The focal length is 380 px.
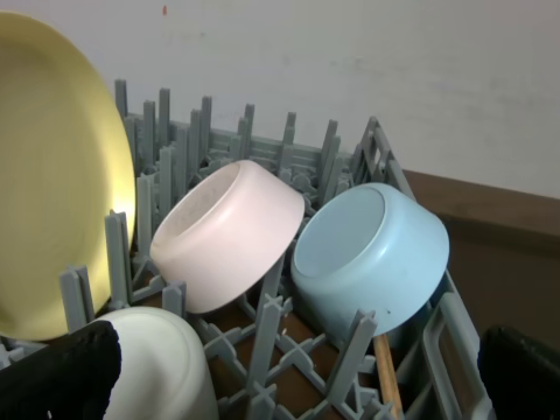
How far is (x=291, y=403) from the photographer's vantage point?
24.4 cm

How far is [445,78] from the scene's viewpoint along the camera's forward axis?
1.790 ft

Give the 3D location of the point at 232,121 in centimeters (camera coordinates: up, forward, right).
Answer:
(13.8, 59.6, -7.3)

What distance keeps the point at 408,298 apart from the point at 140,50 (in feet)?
1.688

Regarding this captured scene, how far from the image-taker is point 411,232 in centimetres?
23.5

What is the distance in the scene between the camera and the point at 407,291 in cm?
22.8

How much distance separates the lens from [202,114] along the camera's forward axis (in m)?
0.491

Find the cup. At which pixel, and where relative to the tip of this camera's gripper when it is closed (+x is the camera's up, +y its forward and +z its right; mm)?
[159, 368], offset (-26, 49, -48)

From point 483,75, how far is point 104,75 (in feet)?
1.839

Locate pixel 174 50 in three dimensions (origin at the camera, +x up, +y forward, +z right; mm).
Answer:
(229, 550, -151)

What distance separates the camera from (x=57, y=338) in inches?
9.12

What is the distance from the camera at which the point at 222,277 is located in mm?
232

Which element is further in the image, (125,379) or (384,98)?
(384,98)

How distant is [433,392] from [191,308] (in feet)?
0.517

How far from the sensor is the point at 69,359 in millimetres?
77

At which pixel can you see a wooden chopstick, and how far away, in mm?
(386, 380), 248 mm

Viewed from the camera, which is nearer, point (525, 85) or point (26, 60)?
point (26, 60)

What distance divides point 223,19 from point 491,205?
0.477 meters

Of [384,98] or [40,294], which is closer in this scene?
[40,294]
